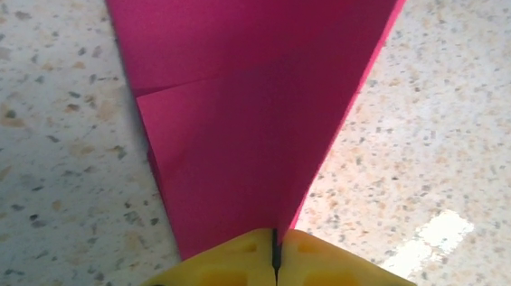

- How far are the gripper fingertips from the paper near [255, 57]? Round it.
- 2 inches
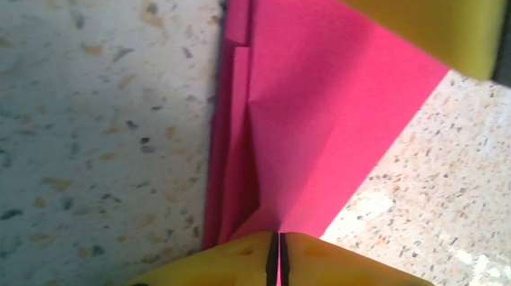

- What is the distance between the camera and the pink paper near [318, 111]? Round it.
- 4 inches
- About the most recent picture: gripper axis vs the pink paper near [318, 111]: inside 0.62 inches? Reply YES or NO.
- NO
